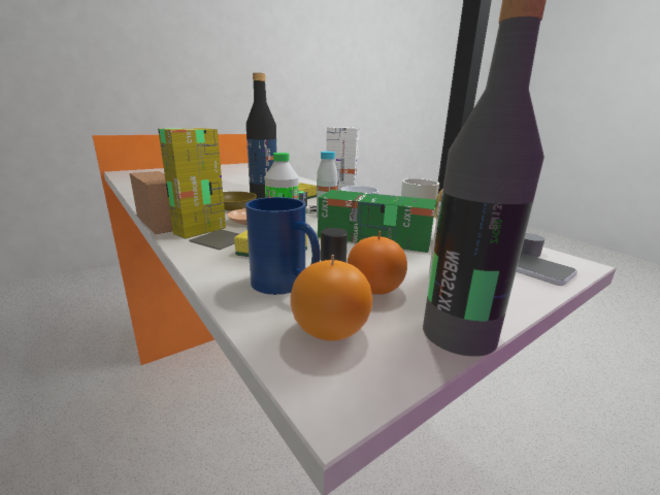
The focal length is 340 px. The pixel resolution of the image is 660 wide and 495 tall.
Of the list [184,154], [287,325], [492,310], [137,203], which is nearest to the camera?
[492,310]

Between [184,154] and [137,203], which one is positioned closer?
[184,154]

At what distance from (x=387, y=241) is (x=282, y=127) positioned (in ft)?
8.402

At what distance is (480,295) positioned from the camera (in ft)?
1.008

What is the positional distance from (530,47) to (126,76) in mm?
2558

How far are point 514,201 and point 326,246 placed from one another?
0.259 meters

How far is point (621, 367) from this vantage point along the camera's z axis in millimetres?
1600

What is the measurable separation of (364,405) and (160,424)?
1.274 meters

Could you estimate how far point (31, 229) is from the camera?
2.181 m

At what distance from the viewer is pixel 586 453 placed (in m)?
1.182

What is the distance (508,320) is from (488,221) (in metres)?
0.168

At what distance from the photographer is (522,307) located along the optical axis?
419 mm

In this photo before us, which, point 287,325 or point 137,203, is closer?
point 287,325

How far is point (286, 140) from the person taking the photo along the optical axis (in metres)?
2.806

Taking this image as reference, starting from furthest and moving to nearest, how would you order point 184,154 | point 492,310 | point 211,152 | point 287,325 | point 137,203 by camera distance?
point 137,203
point 211,152
point 184,154
point 287,325
point 492,310

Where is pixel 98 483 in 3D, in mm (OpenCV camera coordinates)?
(-703, 716, 1043)

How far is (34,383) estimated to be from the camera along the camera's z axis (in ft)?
4.630

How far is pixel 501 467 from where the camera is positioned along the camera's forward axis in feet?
3.689

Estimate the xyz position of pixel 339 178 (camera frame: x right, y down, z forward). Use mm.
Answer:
(27, -187, 937)

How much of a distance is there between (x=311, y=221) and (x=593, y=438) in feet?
4.382

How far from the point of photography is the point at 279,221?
1.308 ft

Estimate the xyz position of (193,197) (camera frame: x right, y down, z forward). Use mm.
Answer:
(-239, -88, 601)
